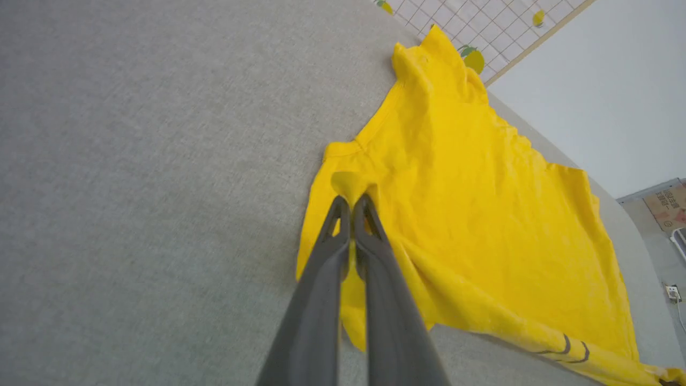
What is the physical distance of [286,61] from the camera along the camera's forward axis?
22.9 cm

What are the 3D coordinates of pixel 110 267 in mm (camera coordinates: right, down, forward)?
(-117, 43, 128)

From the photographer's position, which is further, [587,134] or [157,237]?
[587,134]

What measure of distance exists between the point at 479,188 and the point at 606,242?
0.258 meters

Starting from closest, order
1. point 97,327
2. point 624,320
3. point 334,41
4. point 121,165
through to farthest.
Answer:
1. point 97,327
2. point 121,165
3. point 334,41
4. point 624,320

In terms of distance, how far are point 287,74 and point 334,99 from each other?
0.045 meters

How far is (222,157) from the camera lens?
0.563 feet

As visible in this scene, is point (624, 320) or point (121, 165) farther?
point (624, 320)

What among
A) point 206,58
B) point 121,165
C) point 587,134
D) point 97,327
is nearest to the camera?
point 97,327

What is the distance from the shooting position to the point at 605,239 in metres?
0.360

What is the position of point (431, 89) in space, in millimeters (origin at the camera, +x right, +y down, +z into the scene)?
(95, -100, 277)

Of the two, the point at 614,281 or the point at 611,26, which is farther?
the point at 611,26

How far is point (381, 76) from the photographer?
28.4 cm

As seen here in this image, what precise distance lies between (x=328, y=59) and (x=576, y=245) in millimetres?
391

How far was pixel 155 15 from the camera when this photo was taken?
0.629 feet

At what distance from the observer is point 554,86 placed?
1.042m

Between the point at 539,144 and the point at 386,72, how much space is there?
33.1 cm

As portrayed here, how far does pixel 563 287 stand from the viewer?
0.938ft

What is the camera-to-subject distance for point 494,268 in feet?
0.805

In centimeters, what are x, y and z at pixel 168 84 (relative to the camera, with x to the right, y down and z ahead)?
(-11.7, -6.7, 17.4)

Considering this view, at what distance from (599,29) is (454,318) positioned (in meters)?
1.211

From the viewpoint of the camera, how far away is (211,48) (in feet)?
0.659

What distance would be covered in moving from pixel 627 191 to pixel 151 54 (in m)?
2.064
